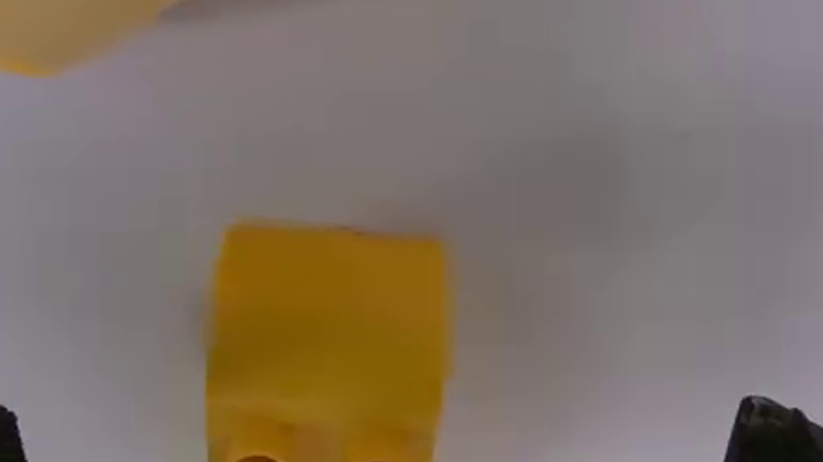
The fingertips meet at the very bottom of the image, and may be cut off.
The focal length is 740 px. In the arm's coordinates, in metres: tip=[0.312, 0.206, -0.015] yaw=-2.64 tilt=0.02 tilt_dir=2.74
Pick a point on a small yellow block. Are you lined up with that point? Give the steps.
Small yellow block: pixel (326, 375)
Where the gripper would land: (374, 445)
Gap right in the image: about -0.006 m
Gap up in the image: about 0.011 m
Image right, in the arm's axes = (cos(yaw), sin(yaw)) = (cos(-2.64), sin(-2.64)) = (-0.877, -0.481)
Image up, in the arm's axes = (-sin(yaw), cos(yaw)) = (0.481, -0.877)
Move = gap right * image right + gap up * image up = -0.006 * (-0.877, -0.481) + 0.011 * (0.481, -0.877) = (0.011, -0.007) m
Target = tip + move = (0.312, 0.206) + (0.011, -0.007) = (0.323, 0.199) m
Length of the move = sqrt(0.011^2 + (-0.007)^2) = 0.013 m
Lined up (within 0.02 m)? 0.013 < 0.02, so yes
